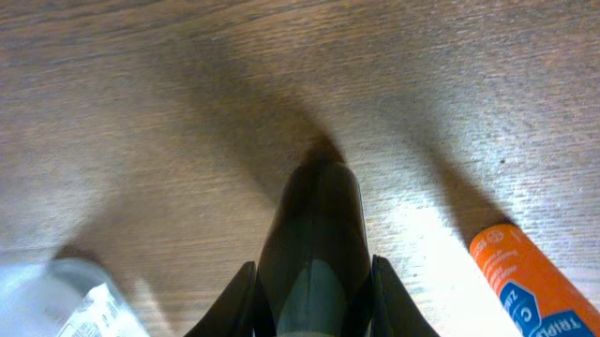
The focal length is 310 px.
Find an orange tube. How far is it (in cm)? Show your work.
Pixel: (520, 280)
Edges: (508, 314), (556, 268)
Span in the image = sqrt((556 - 508)^2 + (314 - 268)^2) = 66 px
Physical span: about 2.9 cm
Depth = focal length * physical span / span in the image = 310 * 2.9 / 66 = 13.6 cm
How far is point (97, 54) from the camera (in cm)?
12.3
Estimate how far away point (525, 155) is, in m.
0.137
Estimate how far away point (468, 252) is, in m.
0.164
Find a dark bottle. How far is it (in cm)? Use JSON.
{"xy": [314, 253], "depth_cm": 7.9}
